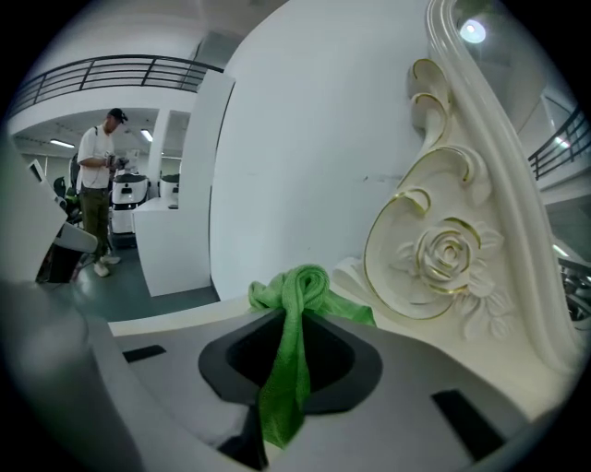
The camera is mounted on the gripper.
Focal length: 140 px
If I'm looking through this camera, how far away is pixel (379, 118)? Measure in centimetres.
Approx. 15.6 cm.

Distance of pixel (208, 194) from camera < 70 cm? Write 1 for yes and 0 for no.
0

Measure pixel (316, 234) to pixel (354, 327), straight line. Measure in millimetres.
Approx. 200 mm.

